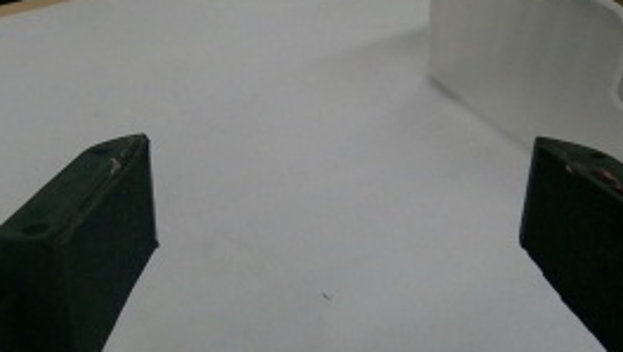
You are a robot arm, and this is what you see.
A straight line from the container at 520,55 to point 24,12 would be 374 mm long.
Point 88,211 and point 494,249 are 192 mm apart.
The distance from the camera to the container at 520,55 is 246 mm.
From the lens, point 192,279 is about 215 mm away.
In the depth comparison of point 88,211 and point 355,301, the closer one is point 88,211.
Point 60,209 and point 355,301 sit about 154 mm from each other.
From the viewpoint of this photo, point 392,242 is 229 mm away.
